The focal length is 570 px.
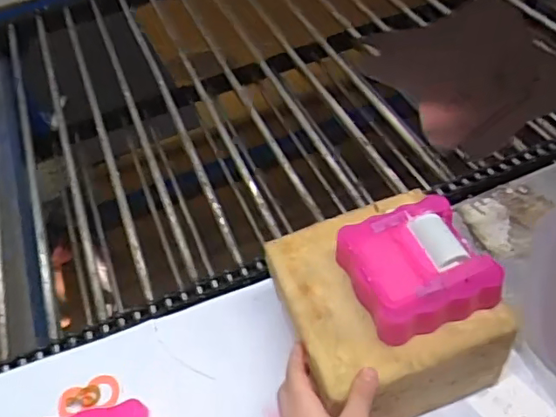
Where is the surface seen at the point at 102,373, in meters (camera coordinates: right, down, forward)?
(-0.181, 0.171, 0.587)

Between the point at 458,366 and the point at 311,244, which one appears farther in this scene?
the point at 311,244

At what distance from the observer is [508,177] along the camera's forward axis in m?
0.706

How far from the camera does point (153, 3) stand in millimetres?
1226

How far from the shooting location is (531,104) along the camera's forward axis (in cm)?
79.5

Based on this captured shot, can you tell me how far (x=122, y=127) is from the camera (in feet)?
4.645

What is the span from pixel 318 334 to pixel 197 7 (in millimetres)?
999

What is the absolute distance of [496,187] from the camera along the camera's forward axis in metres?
0.691

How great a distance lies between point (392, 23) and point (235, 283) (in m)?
0.998

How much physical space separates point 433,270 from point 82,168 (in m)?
1.165

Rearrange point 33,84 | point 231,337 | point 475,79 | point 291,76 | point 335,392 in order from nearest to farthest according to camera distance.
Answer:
point 335,392, point 231,337, point 475,79, point 33,84, point 291,76

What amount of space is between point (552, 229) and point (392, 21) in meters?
0.924

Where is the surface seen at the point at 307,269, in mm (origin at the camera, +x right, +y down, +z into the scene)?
(27, 56, 524)

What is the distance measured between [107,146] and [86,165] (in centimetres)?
61.0

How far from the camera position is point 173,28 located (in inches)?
50.96

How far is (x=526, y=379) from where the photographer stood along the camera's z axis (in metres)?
0.538

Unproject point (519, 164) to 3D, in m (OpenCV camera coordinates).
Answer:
(0.309, -0.056, 0.728)

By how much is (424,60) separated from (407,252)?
20.55 inches

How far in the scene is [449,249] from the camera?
18.47 inches

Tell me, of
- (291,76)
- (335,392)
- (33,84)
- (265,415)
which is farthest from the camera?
(291,76)

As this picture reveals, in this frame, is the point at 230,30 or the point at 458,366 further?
the point at 230,30

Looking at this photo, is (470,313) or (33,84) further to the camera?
(33,84)

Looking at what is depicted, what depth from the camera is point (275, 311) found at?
60.2 centimetres
